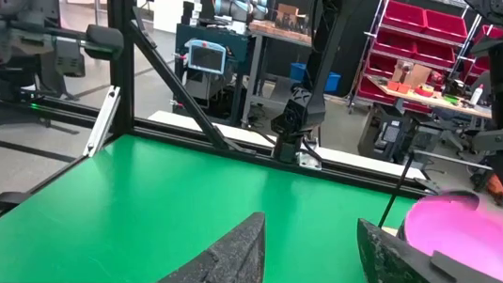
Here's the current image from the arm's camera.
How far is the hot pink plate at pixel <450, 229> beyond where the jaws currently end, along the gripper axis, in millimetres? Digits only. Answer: 273
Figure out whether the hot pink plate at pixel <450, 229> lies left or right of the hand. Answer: right
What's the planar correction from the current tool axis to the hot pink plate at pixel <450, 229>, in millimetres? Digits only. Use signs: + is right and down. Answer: (232, 171)
